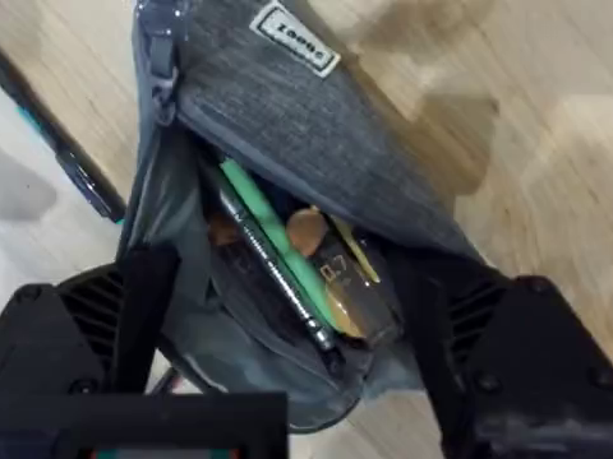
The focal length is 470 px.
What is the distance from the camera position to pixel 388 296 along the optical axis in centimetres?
23.6

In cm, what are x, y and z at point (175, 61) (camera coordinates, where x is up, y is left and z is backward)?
(6.9, 5.4, -18.9)

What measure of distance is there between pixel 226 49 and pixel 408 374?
0.184 meters

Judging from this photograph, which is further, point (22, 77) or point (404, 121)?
point (22, 77)

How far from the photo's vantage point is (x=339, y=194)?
0.198 metres

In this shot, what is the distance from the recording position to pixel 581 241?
9.43 inches

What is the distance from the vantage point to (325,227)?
227 millimetres

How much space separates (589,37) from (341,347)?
7.29 inches

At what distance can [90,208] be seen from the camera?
0.290 metres

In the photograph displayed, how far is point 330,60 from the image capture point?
0.696ft

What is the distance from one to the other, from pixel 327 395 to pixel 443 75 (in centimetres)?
17.2

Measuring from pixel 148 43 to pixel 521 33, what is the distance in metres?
0.161

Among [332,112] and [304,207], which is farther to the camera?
[304,207]

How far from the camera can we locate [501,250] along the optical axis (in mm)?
249

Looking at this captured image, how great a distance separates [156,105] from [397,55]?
11.5 cm

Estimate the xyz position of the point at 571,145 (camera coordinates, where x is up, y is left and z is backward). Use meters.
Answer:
(0.039, -0.123, -0.224)

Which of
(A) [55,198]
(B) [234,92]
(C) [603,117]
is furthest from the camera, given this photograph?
(A) [55,198]

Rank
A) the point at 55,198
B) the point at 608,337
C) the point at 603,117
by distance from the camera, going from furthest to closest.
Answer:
the point at 55,198 → the point at 608,337 → the point at 603,117

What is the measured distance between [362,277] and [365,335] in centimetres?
3.4

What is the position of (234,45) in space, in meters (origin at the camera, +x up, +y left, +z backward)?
(0.081, 0.032, -0.202)

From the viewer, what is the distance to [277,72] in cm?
20.4

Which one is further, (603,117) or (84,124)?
(84,124)

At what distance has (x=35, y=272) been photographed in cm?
31.9
